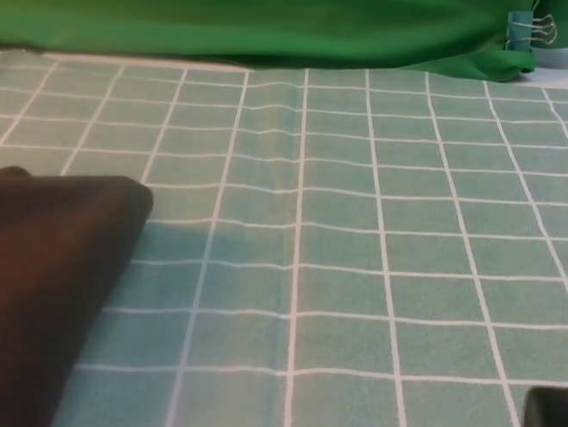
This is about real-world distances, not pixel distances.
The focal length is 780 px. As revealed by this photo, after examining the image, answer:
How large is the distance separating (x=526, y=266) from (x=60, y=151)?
0.298 m

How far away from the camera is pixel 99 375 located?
0.351 meters

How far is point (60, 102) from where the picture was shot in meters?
0.577

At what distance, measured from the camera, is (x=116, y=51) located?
0.658 metres

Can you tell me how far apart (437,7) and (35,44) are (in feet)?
1.062

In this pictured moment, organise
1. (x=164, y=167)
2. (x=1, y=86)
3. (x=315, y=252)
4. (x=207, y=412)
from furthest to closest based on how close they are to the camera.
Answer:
(x=1, y=86), (x=164, y=167), (x=315, y=252), (x=207, y=412)

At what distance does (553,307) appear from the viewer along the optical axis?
408mm

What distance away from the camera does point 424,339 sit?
377mm

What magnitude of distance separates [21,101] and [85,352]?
0.269m

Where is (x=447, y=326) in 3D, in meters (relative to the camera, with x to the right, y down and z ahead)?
(0.081, 0.056, 0.384)

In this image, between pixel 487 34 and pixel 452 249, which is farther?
pixel 487 34

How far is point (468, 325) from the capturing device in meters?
0.386

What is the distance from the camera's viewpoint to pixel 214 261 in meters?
0.424

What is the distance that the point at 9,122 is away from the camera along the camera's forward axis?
548 mm

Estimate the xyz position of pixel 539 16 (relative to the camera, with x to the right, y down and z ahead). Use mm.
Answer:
(220, -169, 663)

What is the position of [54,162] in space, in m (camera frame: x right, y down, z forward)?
(-0.141, -0.031, 0.506)

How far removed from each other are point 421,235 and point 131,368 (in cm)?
18.8

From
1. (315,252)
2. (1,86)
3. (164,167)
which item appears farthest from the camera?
(1,86)

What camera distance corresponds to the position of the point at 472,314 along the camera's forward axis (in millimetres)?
392

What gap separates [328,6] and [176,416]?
1.352 ft

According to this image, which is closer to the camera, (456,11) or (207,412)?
(207,412)

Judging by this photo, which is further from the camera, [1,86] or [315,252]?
[1,86]

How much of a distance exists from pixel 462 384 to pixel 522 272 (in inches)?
4.16
